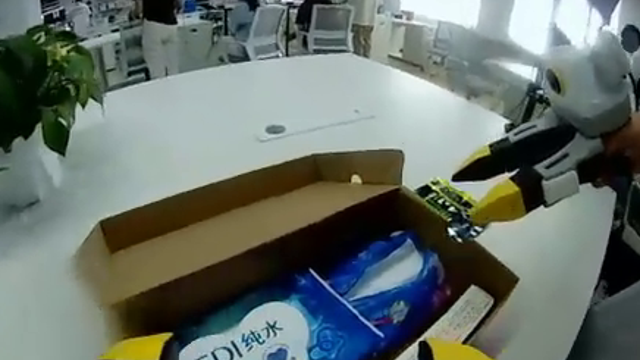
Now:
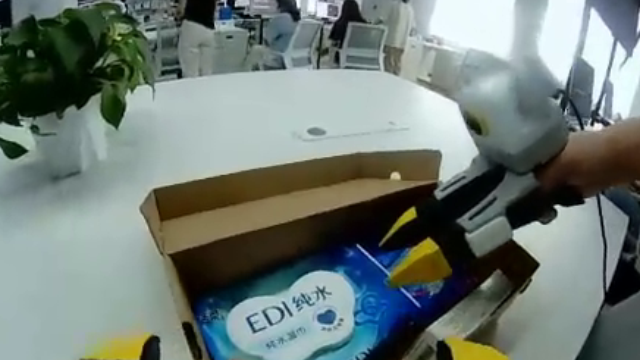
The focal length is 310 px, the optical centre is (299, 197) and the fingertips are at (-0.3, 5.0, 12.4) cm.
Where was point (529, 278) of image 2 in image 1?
[509, 293]
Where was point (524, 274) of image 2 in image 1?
[504, 288]
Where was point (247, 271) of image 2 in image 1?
[195, 307]
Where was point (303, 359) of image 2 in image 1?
out of view
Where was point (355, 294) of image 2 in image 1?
[310, 327]
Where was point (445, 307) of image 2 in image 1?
[412, 335]
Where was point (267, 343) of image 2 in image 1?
out of view
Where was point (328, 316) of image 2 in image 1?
[279, 355]
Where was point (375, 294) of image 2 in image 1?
[331, 326]
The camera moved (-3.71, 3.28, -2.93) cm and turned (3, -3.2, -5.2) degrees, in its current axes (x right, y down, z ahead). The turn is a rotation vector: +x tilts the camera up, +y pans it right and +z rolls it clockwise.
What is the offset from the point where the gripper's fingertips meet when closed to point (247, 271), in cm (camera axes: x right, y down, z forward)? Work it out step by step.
In image 1: (195, 307)
Lens distortion: too large to triangulate
Estimated depth ≈ 25.5 cm
Right of the camera ≈ -4.4 cm
Down from the camera ≈ 6.2 cm
Offset = (right, down, depth) - fingertips = (-4.4, 6.2, 25.5) - (-0.3, 5.0, 12.4) = (-4.1, 1.2, 13.1) cm
Between the fingers? no
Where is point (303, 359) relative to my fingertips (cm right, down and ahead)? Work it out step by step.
In image 1: out of view, so can't triangulate
Estimated depth ≈ 20.5 cm
Right of the camera ≈ 0.3 cm
Down from the camera ≈ 11.8 cm
Offset = (right, down, depth) - fingertips = (0.3, 11.8, 20.5) - (-0.3, 5.0, 12.4) = (0.6, 6.8, 8.1) cm
Between the fingers? no
